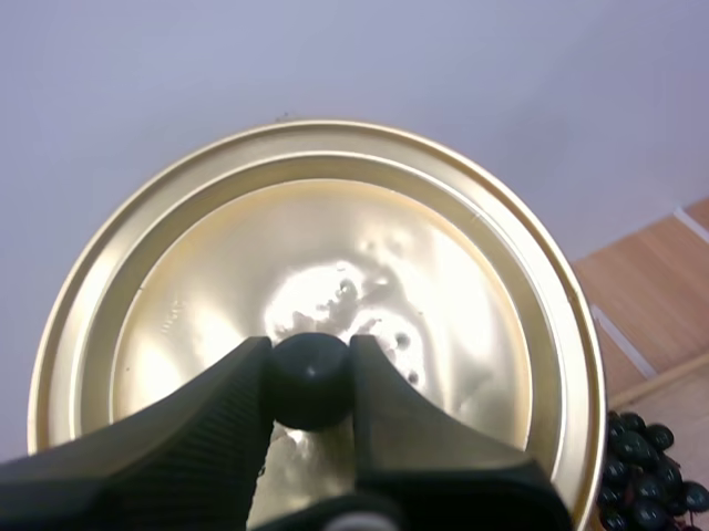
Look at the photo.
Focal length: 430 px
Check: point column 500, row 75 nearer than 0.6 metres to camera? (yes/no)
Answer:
yes
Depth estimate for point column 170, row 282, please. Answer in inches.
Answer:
Looks like 6.0 inches.
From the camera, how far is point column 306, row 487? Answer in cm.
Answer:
Around 13.1 centimetres.
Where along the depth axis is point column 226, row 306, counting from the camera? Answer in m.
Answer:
Depth: 0.152 metres.
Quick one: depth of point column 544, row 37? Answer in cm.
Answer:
It's 25.1 centimetres away.
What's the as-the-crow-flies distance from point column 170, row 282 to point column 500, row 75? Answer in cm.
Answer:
Roughly 22.4 centimetres.
